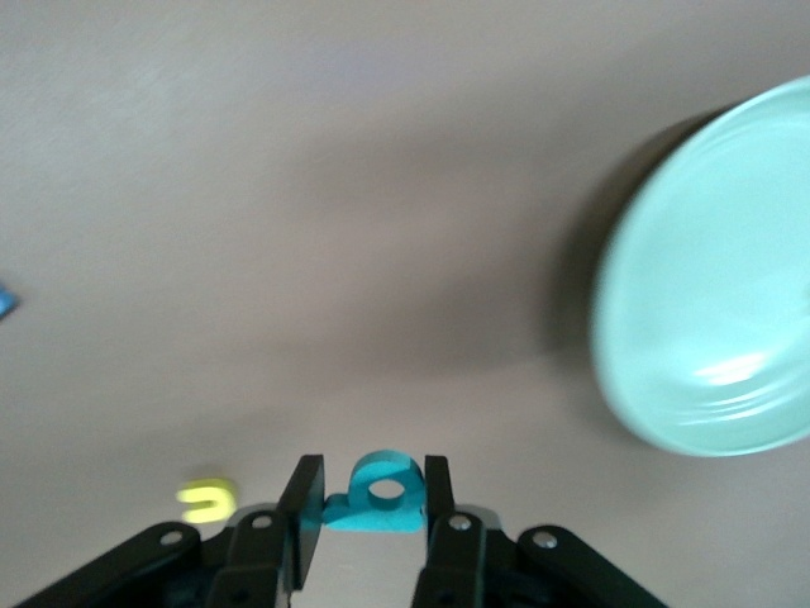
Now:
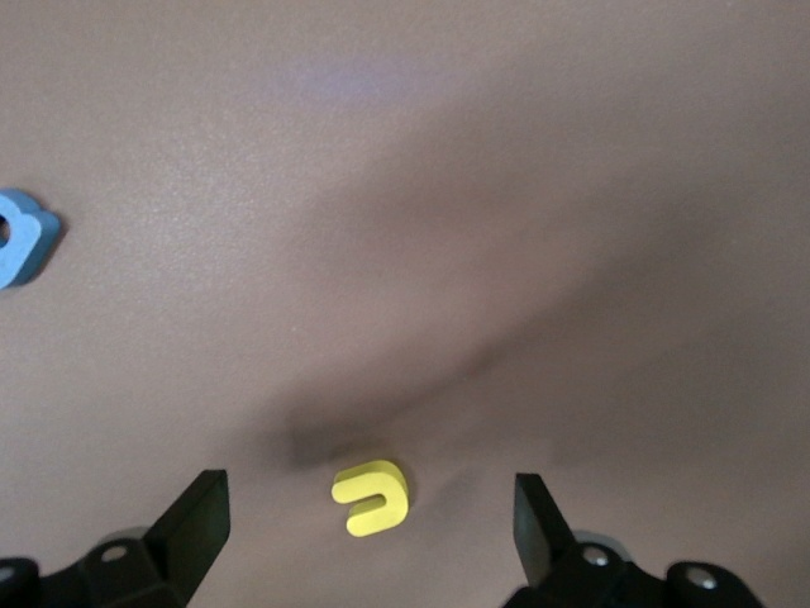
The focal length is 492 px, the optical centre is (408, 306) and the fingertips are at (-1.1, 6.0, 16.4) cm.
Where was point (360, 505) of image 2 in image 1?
[195, 505]
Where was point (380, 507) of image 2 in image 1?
[209, 507]
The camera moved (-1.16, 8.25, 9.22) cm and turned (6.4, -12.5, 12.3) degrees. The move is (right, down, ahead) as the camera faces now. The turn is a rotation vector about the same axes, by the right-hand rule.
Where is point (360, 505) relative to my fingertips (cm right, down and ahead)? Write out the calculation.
Match in image 1: (195, 505)
Lens distortion: small
Without the rotation = (195, 505) rotated by (-6.4, 12.5, -12.3) degrees = (356, 588)
Disparity in y = 588 - 505 = 83 px
Pixels from centre = 588 - 306 = 282 px
Depth = (focal length × move down - pixels from centre × move ahead) / disparity = (492 × 8.25 - 282 × 9.22) / 83 = (4059 - 2600.04) / 83 = 1458.96 / 83 = 17.6 cm
Right of the camera = (x - centre x) × depth / focal length = (360 - 408) × 17.6 / 492 = -1.7 cm
Down from the camera = (y - centre y) × depth / focal length = (505 - 306) × 17.6 / 492 = 7.1 cm
Offset = (right, down, depth) - fingertips = (-1.7, 7.1, 17.6) - (-1.1, 6.0, 16.4) = (-0.6, 1.1, 1.2) cm
Is that point where the fingertips would close? maybe
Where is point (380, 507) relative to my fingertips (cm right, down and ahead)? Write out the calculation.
Match in image 1: (209, 507)
Lens distortion: small
Without the rotation = (209, 507) rotated by (-6.4, 12.5, -12.3) degrees = (369, 589)
Disparity in y = 589 - 507 = 82 px
Pixels from centre = 589 - 306 = 283 px
Depth = (focal length × move down - pixels from centre × move ahead) / disparity = (492 × 8.25 - 283 × 9.22) / 82 = (4059 - 2609.26) / 82 = 1449.74 / 82 = 17.7 cm
Right of the camera = (x - centre x) × depth / focal length = (380 - 408) × 17.7 / 492 = -1.0 cm
Down from the camera = (y - centre y) × depth / focal length = (507 - 306) × 17.7 / 492 = 7.2 cm
Offset = (right, down, depth) - fingertips = (-1.0, 7.2, 17.7) - (-1.1, 6.0, 16.4) = (0.1, 1.2, 1.3) cm
Is that point where the fingertips would close? maybe
